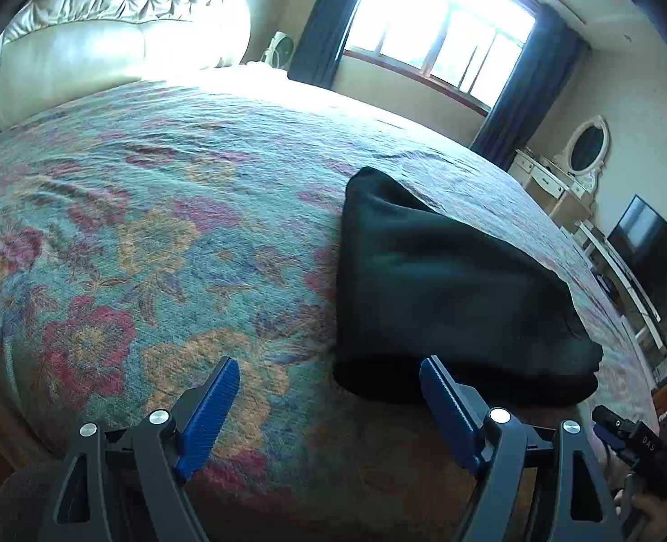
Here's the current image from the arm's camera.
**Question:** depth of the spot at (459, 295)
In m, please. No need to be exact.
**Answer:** around 0.18 metres

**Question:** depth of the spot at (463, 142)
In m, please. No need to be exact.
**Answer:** around 2.75 metres

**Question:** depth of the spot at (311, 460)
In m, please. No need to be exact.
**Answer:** around 0.11 metres

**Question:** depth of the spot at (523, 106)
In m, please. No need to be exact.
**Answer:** around 2.13 metres

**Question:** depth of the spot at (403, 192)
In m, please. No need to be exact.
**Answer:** around 0.29 metres

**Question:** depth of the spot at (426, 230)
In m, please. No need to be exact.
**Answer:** around 0.23 metres

